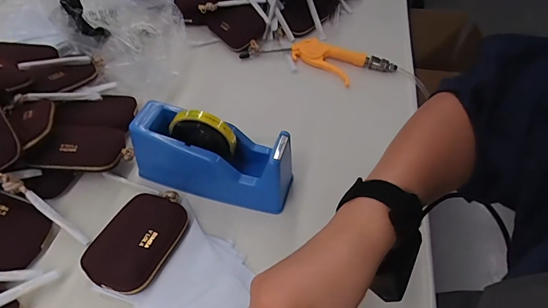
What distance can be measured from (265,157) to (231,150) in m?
0.05

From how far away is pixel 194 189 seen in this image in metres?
0.49

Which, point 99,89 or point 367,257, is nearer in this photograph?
point 367,257

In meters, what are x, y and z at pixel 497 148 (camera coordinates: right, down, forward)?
(0.191, -0.004, 0.312)

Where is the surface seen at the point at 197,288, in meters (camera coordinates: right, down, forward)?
(-0.084, 0.149, 0.408)

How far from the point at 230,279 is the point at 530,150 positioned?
31.8 cm

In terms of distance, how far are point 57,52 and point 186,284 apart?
1.595 feet

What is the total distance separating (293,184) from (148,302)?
240 millimetres

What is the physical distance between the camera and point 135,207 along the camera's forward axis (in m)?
0.44

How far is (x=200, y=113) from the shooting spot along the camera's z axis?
0.43 meters

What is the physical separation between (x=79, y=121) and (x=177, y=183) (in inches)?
6.71

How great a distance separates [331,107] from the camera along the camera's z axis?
2.070ft

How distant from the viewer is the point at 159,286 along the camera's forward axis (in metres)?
0.40

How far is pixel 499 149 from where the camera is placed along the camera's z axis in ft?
1.02

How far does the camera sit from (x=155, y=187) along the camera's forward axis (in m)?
0.50

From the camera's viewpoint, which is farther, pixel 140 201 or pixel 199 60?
pixel 199 60

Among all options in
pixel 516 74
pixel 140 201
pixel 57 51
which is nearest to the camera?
pixel 516 74

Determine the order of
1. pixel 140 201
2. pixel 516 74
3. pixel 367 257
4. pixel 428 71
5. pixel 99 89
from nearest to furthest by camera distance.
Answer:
pixel 367 257 → pixel 516 74 → pixel 140 201 → pixel 99 89 → pixel 428 71

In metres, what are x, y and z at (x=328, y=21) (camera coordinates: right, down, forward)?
(0.111, -0.273, 0.755)

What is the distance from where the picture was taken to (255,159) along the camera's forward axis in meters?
0.49

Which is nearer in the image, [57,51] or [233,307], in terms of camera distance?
[233,307]

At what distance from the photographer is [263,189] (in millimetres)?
459

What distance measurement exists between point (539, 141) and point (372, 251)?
0.15 metres
